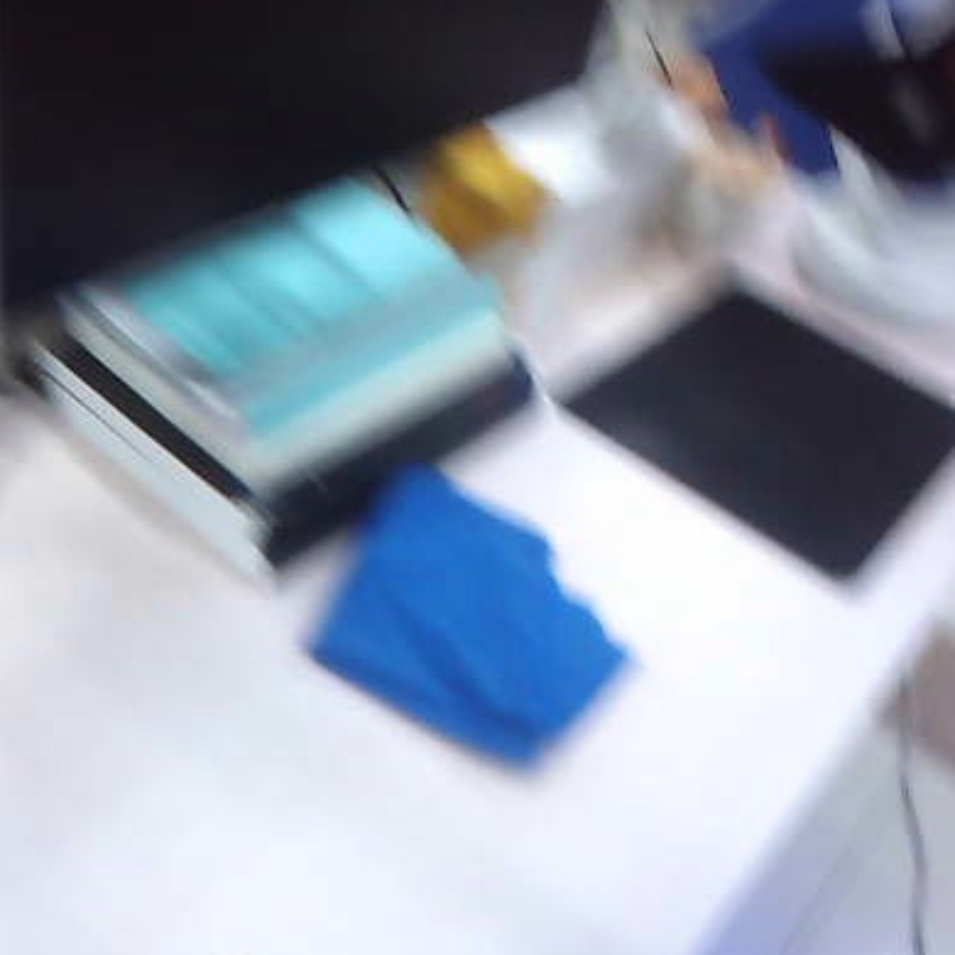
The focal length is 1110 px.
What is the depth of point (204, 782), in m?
0.593
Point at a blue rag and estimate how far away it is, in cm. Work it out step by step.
Position in the image: (454, 625)
Edges: (358, 556), (597, 692)
Apparent span = √((597 − 358)² + (692 − 556)²) = 275 px
Actual span ≈ 16.8 cm
Distance = focal length × actual span ÷ apparent span = 1110 × 16.8 ÷ 275 = 67.8 cm
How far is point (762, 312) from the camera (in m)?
1.028
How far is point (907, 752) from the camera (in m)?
1.709
